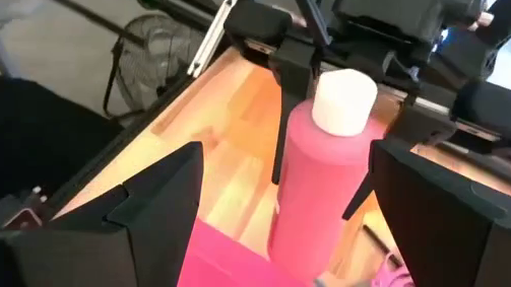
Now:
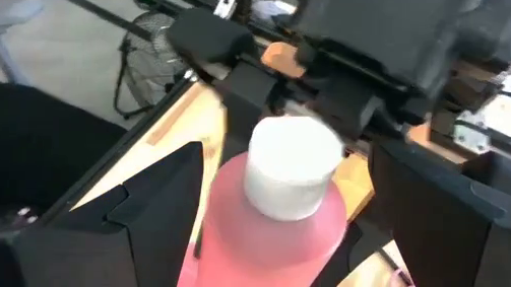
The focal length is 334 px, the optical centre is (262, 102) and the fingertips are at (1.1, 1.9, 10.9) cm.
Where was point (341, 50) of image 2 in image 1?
[369, 21]
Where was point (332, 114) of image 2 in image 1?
[361, 68]
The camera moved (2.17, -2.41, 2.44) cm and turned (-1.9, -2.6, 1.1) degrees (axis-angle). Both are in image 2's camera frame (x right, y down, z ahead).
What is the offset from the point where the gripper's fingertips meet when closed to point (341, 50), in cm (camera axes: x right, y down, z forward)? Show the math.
Match in image 1: (369, 21)
Lens distortion: small
Without the rotation = (369, 21) rotated by (1.9, 2.6, -1.1) degrees = (385, 6)
Disparity in x = 385 - 341 = 44 px
Pixels from centre = 385 - 262 = 123 px
Depth = (focal length * move right - pixels from centre * move ahead) / disparity = (334 * 2.17 - 123 * 2.44) / 44 = (724.78 - 300.12) / 44 = 424.66 / 44 = 9.7 cm
Right of the camera = (x - centre x) * depth / focal length = (341 - 262) * 9.7 / 334 = 2.3 cm
Down from the camera = (y - centre y) * depth / focal length = (50 - 102) * 9.7 / 334 = -1.5 cm
From the fingertips = (right, down, depth) - fingertips = (2.3, -1.5, 9.7) - (1.1, 1.9, 10.9) = (1.2, -3.4, -1.2) cm
Between the fingers? no
